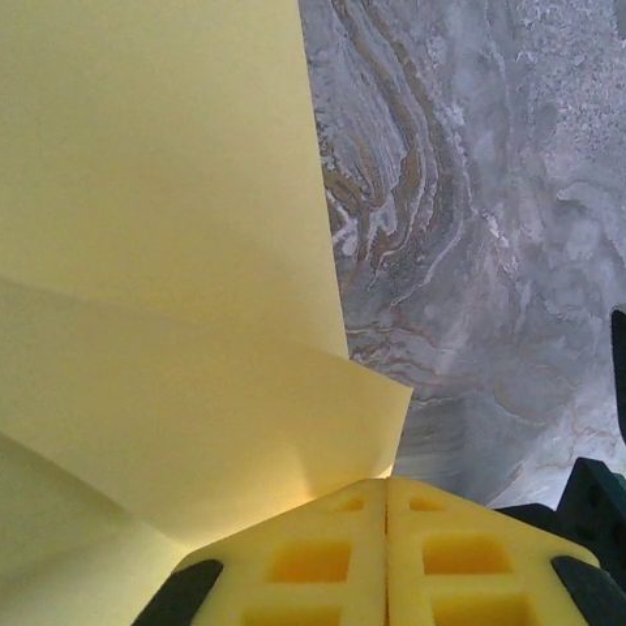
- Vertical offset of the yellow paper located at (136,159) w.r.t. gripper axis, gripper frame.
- up by 0.060 m
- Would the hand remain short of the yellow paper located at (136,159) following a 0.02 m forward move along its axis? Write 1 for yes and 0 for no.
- 0
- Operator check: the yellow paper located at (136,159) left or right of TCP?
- left
